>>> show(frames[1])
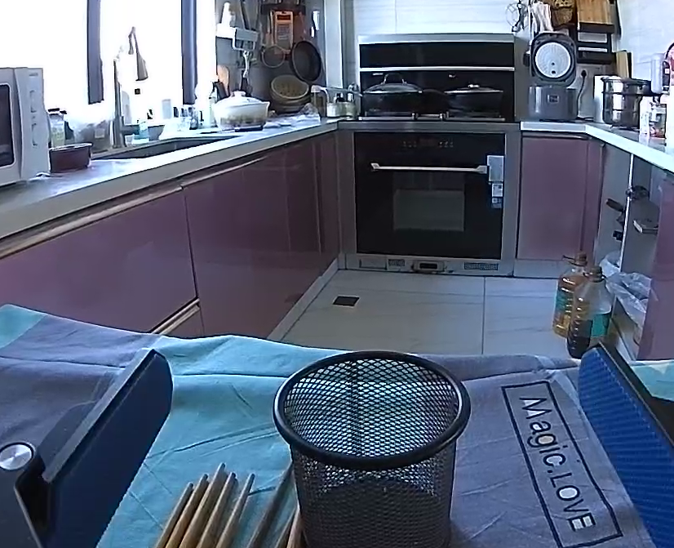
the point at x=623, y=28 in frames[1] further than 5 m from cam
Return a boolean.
false
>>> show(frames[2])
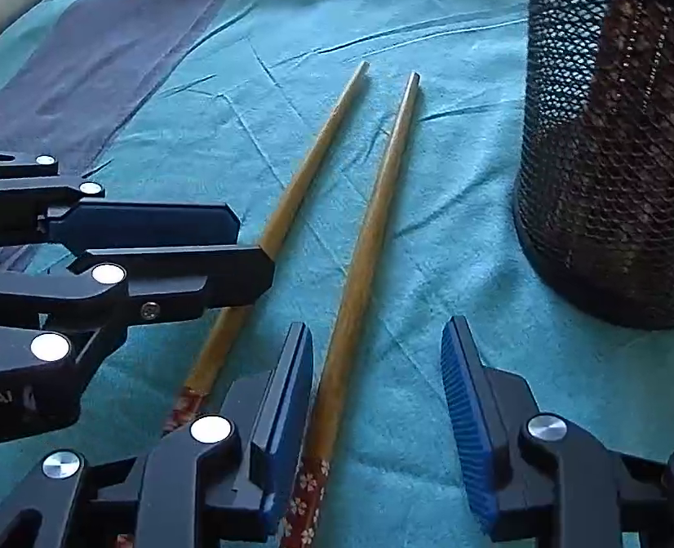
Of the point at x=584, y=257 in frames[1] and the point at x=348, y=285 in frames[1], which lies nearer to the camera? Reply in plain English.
The point at x=584, y=257 in frames[1] and the point at x=348, y=285 in frames[1] differ in depth, and the closer of them is the point at x=584, y=257 in frames[1].
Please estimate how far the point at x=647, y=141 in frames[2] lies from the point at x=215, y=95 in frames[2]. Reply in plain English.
The actual distance between the point at x=647, y=141 in frames[2] and the point at x=215, y=95 in frames[2] is close to 0.18 m.
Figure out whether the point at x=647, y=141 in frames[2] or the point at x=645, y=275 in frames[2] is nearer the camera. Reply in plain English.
From the camera's viewpoint, the closer of the point at x=645, y=275 in frames[2] and the point at x=647, y=141 in frames[2] is the point at x=647, y=141 in frames[2].
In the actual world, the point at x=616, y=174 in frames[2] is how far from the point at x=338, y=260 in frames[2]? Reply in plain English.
The distance of the point at x=616, y=174 in frames[2] from the point at x=338, y=260 in frames[2] is about 0.08 m.
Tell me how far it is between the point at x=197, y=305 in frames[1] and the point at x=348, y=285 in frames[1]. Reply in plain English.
Measured point to point, the point at x=197, y=305 in frames[1] and the point at x=348, y=285 in frames[1] are 1.26 m apart.
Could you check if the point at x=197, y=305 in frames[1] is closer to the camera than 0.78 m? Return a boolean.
false
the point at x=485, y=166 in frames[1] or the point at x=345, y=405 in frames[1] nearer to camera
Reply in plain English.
Comparing how far the point at x=485, y=166 in frames[1] and the point at x=345, y=405 in frames[1] are from the camera, the nearer is the point at x=345, y=405 in frames[1].
